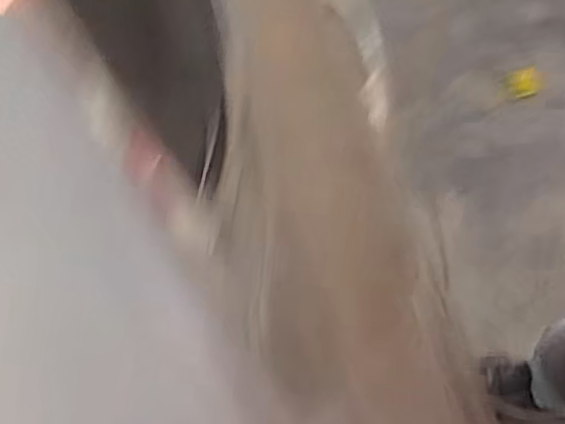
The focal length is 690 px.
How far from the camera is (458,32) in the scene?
1.684 meters

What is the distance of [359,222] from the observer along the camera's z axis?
1.973ft

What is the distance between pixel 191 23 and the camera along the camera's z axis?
1.760 feet

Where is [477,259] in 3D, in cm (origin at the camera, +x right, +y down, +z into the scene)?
(44.3, 10.8, 156.1)

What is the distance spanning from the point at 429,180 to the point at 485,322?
0.343 m

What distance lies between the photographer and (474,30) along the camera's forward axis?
66.74 inches

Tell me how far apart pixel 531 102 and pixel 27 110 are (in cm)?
153.2

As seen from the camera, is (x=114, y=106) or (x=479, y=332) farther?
(x=479, y=332)

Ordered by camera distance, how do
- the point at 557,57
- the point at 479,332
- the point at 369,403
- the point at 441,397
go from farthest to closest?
the point at 557,57
the point at 479,332
the point at 441,397
the point at 369,403

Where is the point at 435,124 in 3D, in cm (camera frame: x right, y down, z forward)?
(36.0, -20.5, 162.2)

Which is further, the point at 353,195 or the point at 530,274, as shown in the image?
the point at 530,274

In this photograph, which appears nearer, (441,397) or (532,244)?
(441,397)

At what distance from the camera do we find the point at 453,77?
166.1cm

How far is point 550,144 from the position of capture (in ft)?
5.387

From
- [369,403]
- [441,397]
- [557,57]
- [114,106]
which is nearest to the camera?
[114,106]

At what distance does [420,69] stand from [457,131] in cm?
17.4

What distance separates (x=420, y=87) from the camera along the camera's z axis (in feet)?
5.391

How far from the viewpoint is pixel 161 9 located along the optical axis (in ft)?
1.703

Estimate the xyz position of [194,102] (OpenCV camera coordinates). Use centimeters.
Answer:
(-6.2, -7.8, 49.3)

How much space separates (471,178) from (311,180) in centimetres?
108.3

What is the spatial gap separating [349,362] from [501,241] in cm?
116.0

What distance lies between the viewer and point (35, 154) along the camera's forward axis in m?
0.338

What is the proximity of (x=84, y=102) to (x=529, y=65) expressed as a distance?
1.537 m
